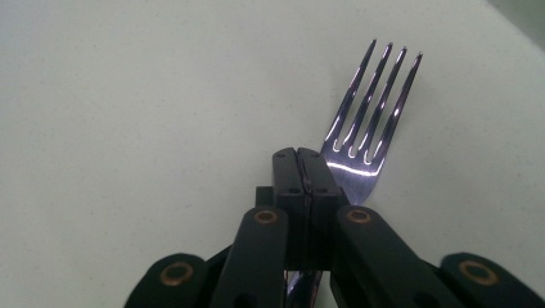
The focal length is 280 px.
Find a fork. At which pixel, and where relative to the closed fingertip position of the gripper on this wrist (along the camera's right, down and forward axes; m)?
(354, 167), offset (0.022, -0.001, -0.007)

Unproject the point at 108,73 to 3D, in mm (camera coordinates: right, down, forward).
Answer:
(-79, -39, 135)

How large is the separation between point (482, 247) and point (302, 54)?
10.5 cm

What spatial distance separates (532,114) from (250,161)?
11.4cm

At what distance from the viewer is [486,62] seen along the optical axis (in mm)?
116

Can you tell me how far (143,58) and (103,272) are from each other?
0.098 m

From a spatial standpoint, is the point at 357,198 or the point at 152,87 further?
the point at 152,87

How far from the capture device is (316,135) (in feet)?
0.388

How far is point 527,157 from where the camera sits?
10.7cm

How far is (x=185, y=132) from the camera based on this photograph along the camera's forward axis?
0.407 feet

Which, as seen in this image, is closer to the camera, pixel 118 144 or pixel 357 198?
pixel 357 198

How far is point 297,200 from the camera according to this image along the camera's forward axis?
2.88 inches

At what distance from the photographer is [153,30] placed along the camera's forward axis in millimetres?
138

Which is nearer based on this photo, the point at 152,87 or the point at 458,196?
the point at 458,196

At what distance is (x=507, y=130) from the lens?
11.0cm

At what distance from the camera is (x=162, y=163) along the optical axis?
0.122 m

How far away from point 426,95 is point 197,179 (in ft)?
0.337

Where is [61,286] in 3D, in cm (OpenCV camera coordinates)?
(-8.7, 5.5, 11.5)
